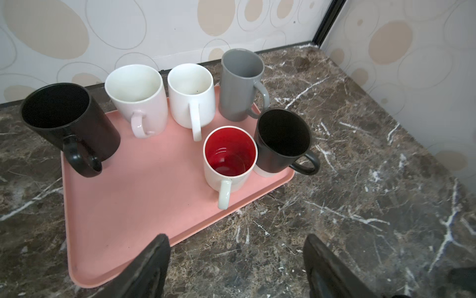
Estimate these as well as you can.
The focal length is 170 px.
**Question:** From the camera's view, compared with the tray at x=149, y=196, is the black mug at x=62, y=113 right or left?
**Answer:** Left

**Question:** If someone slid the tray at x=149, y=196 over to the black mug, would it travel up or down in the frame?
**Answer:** Up

